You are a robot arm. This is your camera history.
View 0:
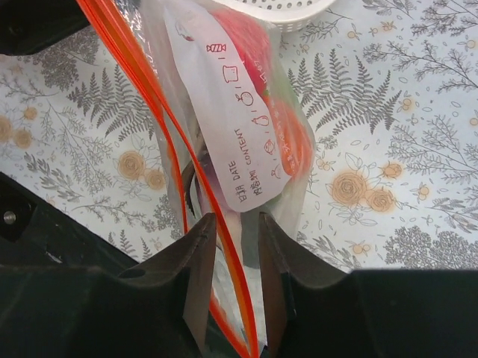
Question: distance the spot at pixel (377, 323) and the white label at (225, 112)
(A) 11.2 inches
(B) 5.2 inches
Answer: B

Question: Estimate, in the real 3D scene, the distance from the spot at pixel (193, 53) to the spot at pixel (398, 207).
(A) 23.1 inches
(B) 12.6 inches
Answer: B

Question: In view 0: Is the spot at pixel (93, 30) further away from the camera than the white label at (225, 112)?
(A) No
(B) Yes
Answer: B

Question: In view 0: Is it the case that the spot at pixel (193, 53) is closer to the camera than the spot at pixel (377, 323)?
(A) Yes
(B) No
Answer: B

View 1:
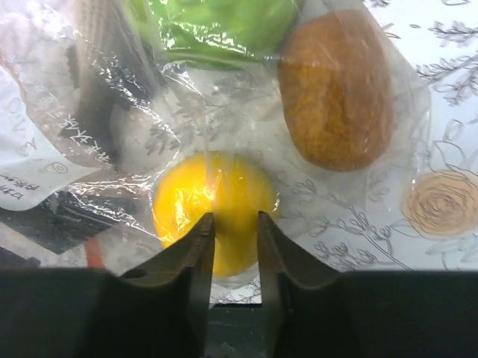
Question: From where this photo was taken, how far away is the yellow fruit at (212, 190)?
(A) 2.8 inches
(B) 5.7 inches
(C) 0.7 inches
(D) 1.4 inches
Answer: B

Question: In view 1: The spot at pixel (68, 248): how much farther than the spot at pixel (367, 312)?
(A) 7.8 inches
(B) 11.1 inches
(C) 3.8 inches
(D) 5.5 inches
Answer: A

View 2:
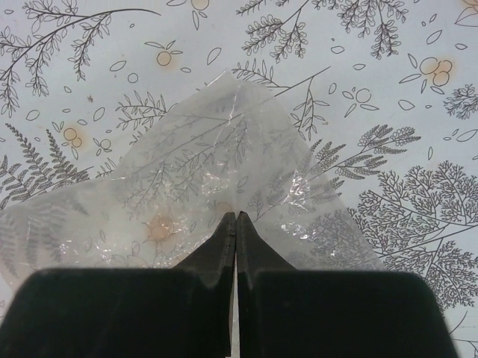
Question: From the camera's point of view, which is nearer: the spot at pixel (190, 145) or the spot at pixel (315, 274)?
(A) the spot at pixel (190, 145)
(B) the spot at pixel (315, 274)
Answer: B

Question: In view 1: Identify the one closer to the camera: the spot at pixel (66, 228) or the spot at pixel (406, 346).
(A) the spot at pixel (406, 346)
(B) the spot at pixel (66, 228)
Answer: A

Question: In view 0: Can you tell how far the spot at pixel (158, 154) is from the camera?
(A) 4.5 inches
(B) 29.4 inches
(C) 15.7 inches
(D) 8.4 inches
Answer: C

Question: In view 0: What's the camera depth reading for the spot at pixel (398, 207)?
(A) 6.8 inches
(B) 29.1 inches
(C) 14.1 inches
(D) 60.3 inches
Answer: C

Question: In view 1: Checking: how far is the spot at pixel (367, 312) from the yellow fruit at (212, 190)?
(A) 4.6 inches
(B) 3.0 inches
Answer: A

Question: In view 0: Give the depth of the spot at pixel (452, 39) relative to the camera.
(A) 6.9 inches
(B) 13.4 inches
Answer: B

